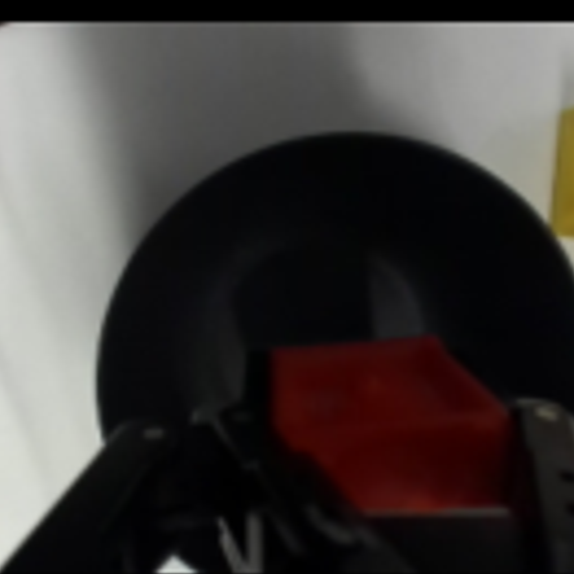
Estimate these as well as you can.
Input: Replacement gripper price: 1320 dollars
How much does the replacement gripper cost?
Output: The replacement gripper costs 1320 dollars.
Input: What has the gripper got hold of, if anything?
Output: A red block
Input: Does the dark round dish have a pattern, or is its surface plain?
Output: Plain, with a slight sheen
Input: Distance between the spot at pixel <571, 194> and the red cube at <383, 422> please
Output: 17.7 centimeters
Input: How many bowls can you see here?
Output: There is one bowl.
